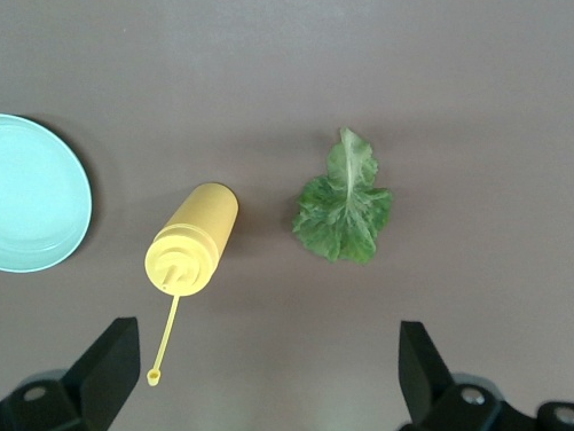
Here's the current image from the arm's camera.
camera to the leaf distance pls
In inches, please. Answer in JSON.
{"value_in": 21.5}

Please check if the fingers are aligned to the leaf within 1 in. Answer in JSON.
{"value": false}

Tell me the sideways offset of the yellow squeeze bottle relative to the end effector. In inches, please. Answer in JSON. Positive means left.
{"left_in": 3.6}

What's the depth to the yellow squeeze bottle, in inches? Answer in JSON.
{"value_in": 15.3}

